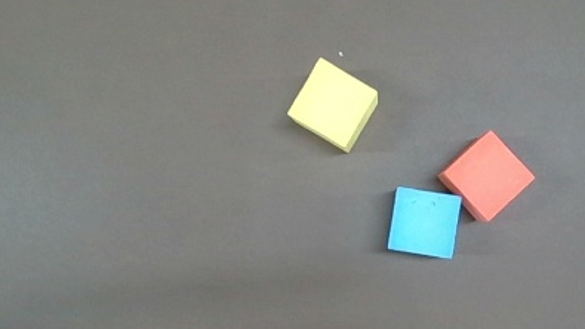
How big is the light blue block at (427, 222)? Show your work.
True size ≈ 5.9 cm
Edge pixels: (393, 218), (456, 227)
Apparent size = √((456 − 393)² + (227 − 218)²) = 64 px
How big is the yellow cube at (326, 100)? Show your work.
True size ≈ 6.5 cm
Edge pixels: (304, 87), (365, 123)
Apparent size = √((365 − 304)² + (123 − 87)²) = 71 px
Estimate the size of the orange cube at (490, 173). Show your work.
True size ≈ 6.3 cm
Edge pixels: (462, 200), (513, 152)
Apparent size = √((513 − 462)² + (200 − 152)²) = 70 px
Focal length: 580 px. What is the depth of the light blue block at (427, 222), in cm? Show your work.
Depth = focal length × true size ÷ apparent size = 580 × 5.9 ÷ 64 = 53.5 cm
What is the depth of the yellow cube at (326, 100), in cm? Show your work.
Depth = focal length × true size ÷ apparent size = 580 × 6.5 ÷ 71 = 53.1 cm
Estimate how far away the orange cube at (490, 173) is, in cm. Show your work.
Depth = focal length × true size ÷ apparent size = 580 × 6.3 ÷ 70 = 52.2 cm
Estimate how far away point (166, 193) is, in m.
0.593
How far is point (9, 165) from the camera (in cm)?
59.5
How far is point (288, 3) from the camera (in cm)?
57.8
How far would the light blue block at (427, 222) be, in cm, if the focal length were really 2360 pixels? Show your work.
Depth = focal length × true size ÷ apparent size = 2360 × 5.9 ÷ 64 = 217.6 cm
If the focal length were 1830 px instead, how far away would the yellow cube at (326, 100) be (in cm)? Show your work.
Depth = focal length × true size ÷ apparent size = 1830 × 6.5 ÷ 71 = 167.5 cm
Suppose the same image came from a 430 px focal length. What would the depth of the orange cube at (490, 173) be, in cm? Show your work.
Depth = focal length × true size ÷ apparent size = 430 × 6.3 ÷ 70 = 38.7 cm
